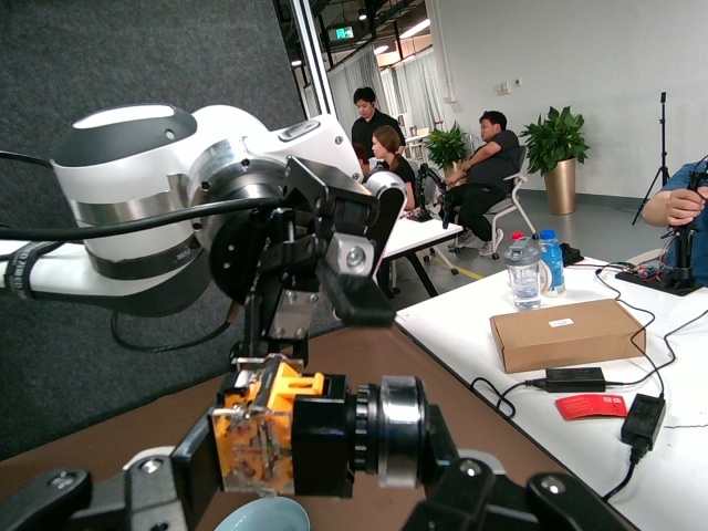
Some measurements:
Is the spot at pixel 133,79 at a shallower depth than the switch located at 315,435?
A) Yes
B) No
B)
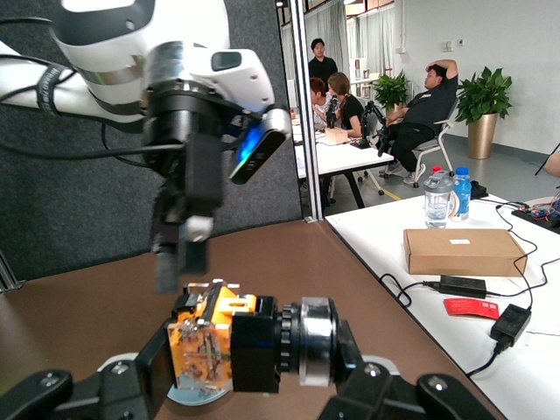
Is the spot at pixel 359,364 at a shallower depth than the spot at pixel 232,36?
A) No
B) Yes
B)
